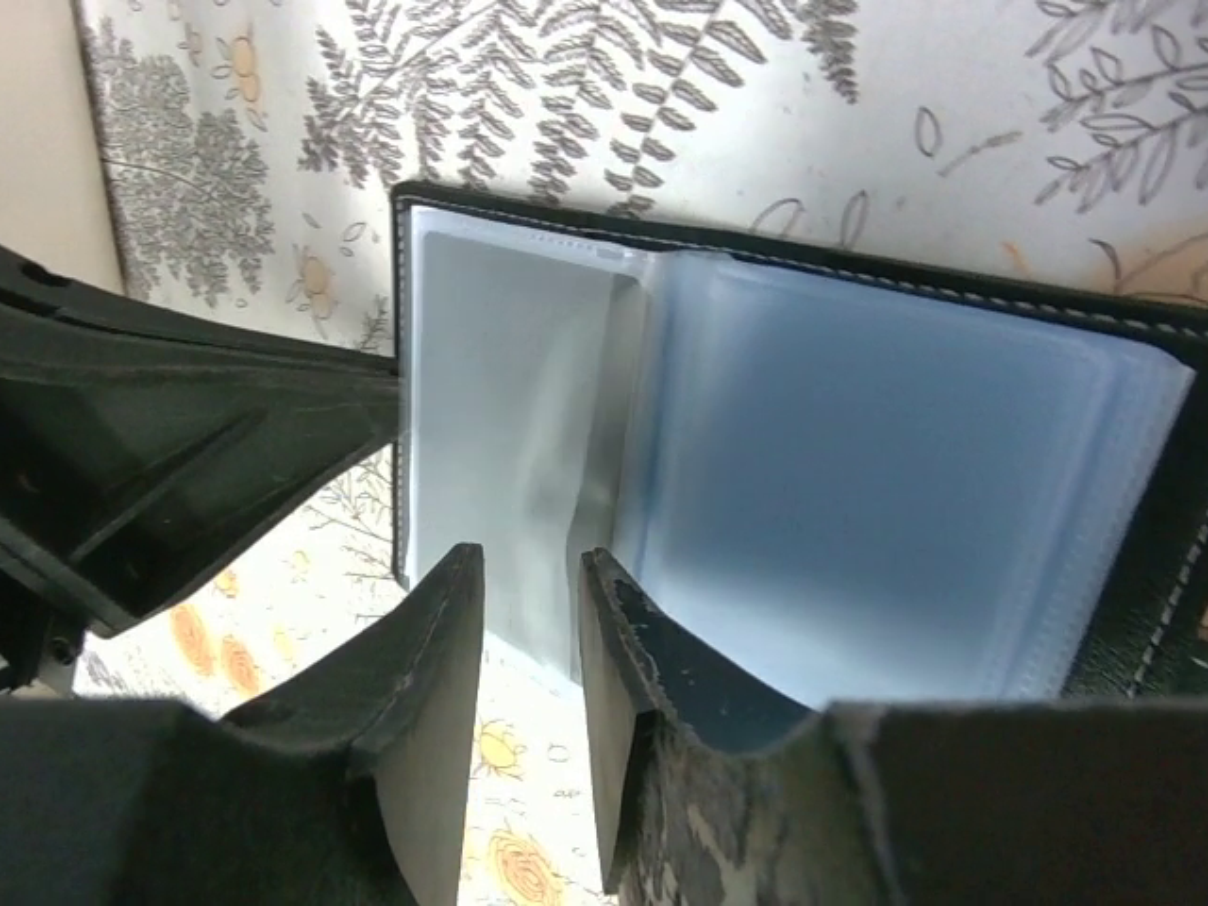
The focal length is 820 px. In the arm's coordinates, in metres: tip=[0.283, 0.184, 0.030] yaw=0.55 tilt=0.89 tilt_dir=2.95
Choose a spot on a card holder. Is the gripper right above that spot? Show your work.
Card holder: at (1152, 416)
Spot straight below the gripper: (603, 527)
Offset right in the image ~ 0.083 m
Offset up in the image ~ 0.038 m
Image right, in the arm's axes = (cos(yaw), sin(yaw)) = (cos(0.55), sin(0.55)) = (0.853, 0.523)
Image up, in the arm's axes = (-sin(yaw), cos(yaw)) = (-0.523, 0.853)
Move = offset right * image right + offset up * image up = 0.083 * (0.853, 0.523) + 0.038 * (-0.523, 0.853) = (0.051, 0.076) m
Target = tip + move = (0.283, 0.184) + (0.051, 0.076) = (0.334, 0.260) m
Distance to move = sqrt(0.051**2 + 0.076**2) = 0.092 m
Lined up (within 0.02 m)? 0.092 >= 0.02, so no
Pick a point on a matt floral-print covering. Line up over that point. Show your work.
Matt floral-print covering: at (1074, 142)
Spot straight below the gripper: (603, 527)
Offset right in the image ~ 0.069 m
Offset up in the image ~ 0.070 m
Image right, in the arm's axes = (cos(yaw), sin(yaw)) = (cos(0.55), sin(0.55)) = (0.853, 0.523)
Image up, in the arm's axes = (-sin(yaw), cos(yaw)) = (-0.523, 0.853)
Move = offset right * image right + offset up * image up = 0.069 * (0.853, 0.523) + 0.070 * (-0.523, 0.853) = (0.022, 0.096) m
Target = tip + move = (0.283, 0.184) + (0.022, 0.096) = (0.305, 0.280) m
Distance to move = sqrt(0.022**2 + 0.096**2) = 0.098 m
Lined up to begin with (within 0.02 m)? 0.098 >= 0.02, so no
